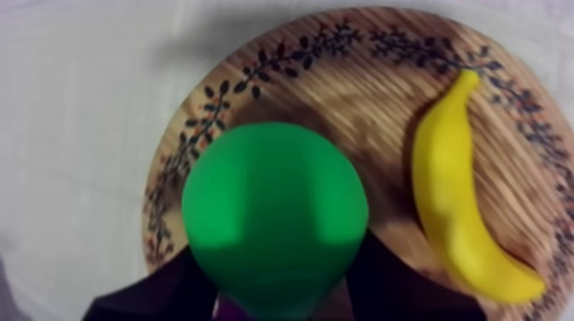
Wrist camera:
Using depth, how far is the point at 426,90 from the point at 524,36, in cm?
around 7.9 cm
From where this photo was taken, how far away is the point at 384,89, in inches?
around 6.9 in
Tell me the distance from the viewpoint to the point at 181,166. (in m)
around 0.199 m
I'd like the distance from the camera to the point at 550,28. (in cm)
around 15.3 cm
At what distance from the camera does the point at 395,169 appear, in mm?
around 183 mm
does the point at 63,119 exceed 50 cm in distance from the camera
nope
